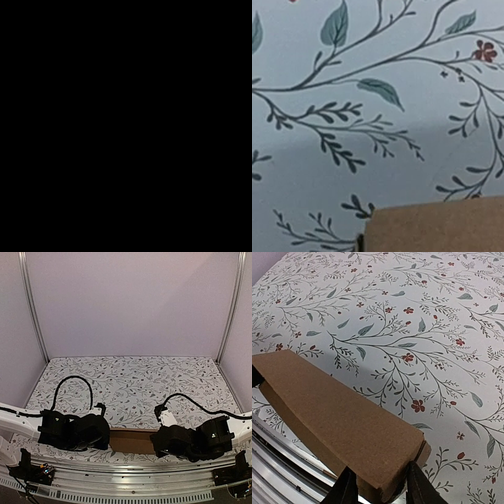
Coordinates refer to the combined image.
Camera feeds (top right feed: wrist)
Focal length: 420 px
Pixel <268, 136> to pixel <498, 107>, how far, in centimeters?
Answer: 13 cm
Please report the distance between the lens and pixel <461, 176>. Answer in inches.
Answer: 8 in
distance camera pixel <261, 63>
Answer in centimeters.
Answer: 20 cm
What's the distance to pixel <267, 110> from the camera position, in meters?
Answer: 0.20 m
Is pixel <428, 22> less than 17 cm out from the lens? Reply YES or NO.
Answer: NO
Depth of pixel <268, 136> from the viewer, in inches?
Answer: 8 in
